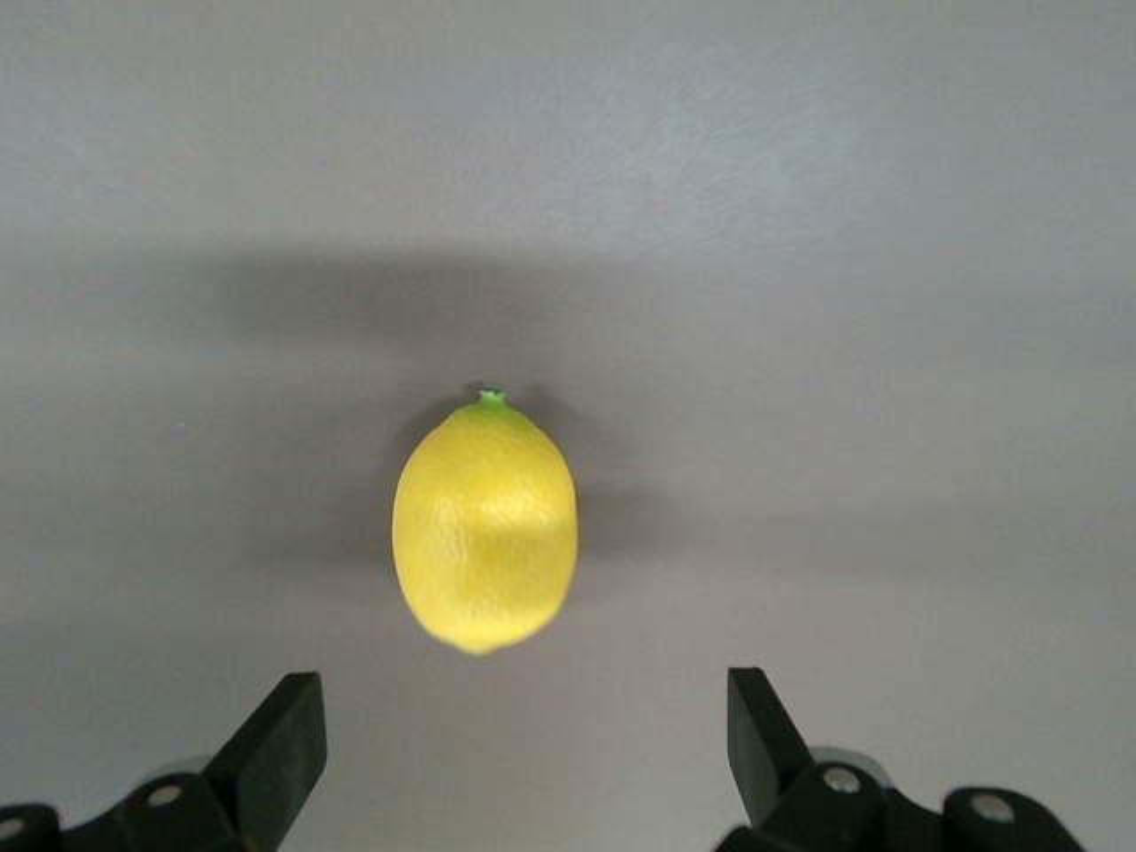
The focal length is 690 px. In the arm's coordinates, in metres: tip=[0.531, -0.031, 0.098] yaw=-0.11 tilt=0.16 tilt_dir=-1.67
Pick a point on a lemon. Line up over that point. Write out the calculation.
Lemon: at (487, 524)
Going straight down, the gripper lands at: (535, 570)
Offset right in the picture ≈ -0.014 m
Offset up in the picture ≈ 0.017 m
Picture right, in the arm's axes = (cos(yaw), sin(yaw)) = (cos(-0.11), sin(-0.11)) = (0.994, -0.110)
Picture up, in the arm's axes = (-sin(yaw), cos(yaw)) = (0.110, 0.994)
Move = offset right × picture right + offset up × picture up = -0.014 × (0.994, -0.110) + 0.017 × (0.110, 0.994) = (-0.012, 0.018) m
New position = tip + move = (0.531, -0.031) + (-0.012, 0.018) = (0.519, -0.013) m
Length of the move = √((-0.012)² + 0.018²) = 0.022 m
Lined up already (within 0.02 m)? 0.022 ≥ 0.02, so no
